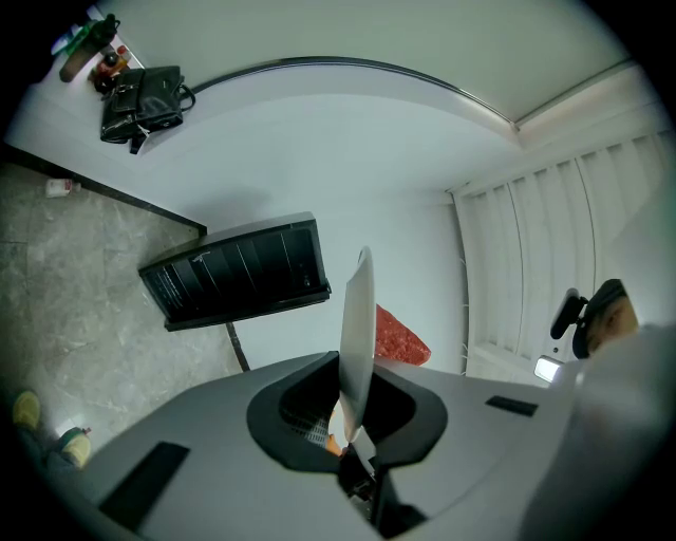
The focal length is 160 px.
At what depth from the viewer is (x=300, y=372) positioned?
6.9 cm

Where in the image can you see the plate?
(358, 317)

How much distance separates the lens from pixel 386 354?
11.0 centimetres

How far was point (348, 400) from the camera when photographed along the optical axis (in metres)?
0.08

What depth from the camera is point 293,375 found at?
6.6cm

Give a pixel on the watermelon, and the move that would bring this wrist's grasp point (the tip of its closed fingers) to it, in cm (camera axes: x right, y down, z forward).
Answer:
(400,337), offset (3.9, -0.2, 0.4)

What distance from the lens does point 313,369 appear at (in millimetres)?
74

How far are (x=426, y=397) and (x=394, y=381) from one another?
0.050ft

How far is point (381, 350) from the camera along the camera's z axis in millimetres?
111

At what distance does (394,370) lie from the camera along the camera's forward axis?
68 mm

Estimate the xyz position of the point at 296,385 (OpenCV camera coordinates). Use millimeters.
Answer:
(-19, 51, 61)

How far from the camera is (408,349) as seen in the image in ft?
0.36

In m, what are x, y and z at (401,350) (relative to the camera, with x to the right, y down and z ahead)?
(0.048, 0.061, 0.111)
